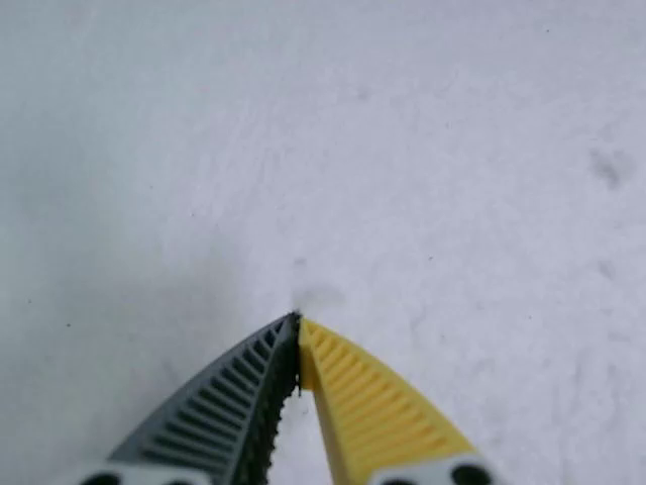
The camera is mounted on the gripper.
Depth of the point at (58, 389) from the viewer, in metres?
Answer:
0.164 m
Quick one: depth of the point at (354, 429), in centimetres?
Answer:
9.1 cm
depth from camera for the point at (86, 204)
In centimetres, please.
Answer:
19.0 cm
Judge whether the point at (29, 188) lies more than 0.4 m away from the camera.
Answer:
no
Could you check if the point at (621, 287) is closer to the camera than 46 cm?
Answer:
yes
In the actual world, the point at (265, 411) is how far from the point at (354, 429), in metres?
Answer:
0.020 m
